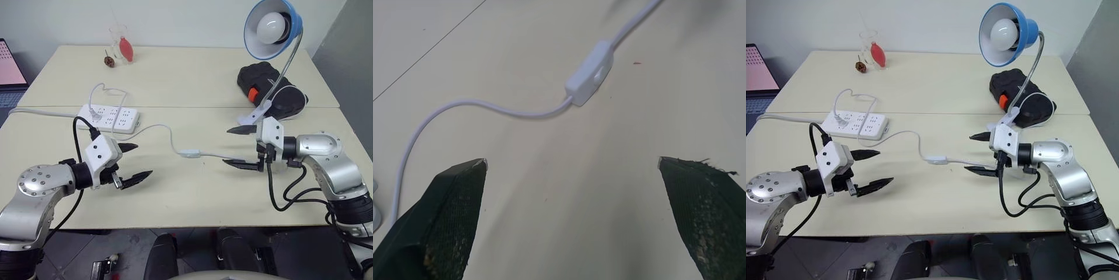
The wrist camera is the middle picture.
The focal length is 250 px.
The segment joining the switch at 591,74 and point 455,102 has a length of 0.13 m.
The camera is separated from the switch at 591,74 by 0.20 m.
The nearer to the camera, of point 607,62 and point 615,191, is point 615,191.
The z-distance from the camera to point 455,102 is 0.24 m.
